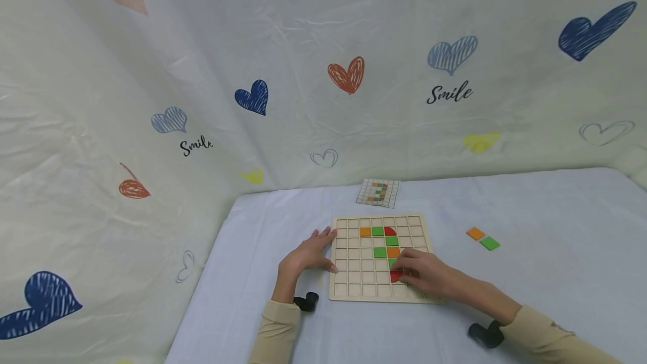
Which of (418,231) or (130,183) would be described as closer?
(130,183)

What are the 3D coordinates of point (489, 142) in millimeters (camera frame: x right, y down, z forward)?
(423, -107, 580)

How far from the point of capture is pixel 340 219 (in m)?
0.629

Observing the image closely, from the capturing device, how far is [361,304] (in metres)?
0.475

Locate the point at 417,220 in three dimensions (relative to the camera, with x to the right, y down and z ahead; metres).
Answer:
(0.245, 0.104, 0.573)

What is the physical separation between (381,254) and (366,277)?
0.066 metres

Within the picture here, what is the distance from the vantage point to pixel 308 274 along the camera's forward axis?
52.9 cm

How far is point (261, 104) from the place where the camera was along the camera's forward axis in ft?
1.810

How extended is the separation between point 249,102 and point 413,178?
492 mm

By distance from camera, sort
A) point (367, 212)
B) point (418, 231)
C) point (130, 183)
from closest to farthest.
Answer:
1. point (130, 183)
2. point (418, 231)
3. point (367, 212)

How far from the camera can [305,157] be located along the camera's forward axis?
679mm

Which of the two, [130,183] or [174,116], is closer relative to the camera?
[130,183]

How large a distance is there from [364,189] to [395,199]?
9.2 centimetres

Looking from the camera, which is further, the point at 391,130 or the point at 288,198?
the point at 288,198

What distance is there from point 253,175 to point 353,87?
0.385 m

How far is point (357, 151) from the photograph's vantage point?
2.143 feet

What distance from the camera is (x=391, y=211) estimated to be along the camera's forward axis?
0.608 m

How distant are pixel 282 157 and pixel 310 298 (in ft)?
1.304

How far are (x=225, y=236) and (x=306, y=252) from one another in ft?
1.042

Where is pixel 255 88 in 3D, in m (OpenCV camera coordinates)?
(-0.132, -0.228, 0.523)

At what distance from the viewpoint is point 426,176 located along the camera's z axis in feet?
2.205

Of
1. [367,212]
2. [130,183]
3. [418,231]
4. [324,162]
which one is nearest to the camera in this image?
[130,183]

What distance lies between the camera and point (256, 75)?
504 mm
